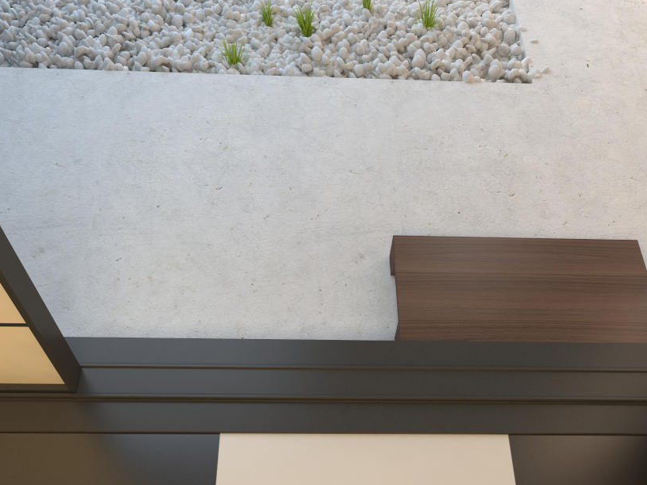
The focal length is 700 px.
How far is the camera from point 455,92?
2488 millimetres

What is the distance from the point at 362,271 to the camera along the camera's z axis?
2003 mm

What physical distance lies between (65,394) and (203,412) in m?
0.32

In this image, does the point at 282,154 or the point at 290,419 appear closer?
the point at 290,419

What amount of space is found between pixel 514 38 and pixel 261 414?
1.86 metres

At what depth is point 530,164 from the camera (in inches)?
90.0

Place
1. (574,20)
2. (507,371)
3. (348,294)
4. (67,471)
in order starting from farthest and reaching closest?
(574,20)
(348,294)
(507,371)
(67,471)

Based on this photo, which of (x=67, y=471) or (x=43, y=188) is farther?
(x=43, y=188)

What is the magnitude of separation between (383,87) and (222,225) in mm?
810

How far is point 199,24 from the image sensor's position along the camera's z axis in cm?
271

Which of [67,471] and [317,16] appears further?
[317,16]

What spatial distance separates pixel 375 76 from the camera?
2.56 meters

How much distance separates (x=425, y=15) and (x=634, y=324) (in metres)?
1.46

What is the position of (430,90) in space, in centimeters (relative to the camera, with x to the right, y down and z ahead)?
(37, -53, 249)

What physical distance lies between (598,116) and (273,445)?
5.43 feet

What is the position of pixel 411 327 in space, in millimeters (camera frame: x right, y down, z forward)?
(226, 219, 1775)

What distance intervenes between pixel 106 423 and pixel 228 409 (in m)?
0.27

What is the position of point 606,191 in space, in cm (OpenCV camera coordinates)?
(90, -16, 222)

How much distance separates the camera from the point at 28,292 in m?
1.33

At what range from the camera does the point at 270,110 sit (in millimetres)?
2404

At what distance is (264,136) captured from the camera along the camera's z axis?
233cm

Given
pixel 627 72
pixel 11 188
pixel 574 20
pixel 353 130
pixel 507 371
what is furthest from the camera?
pixel 574 20

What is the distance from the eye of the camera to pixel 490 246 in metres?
1.94
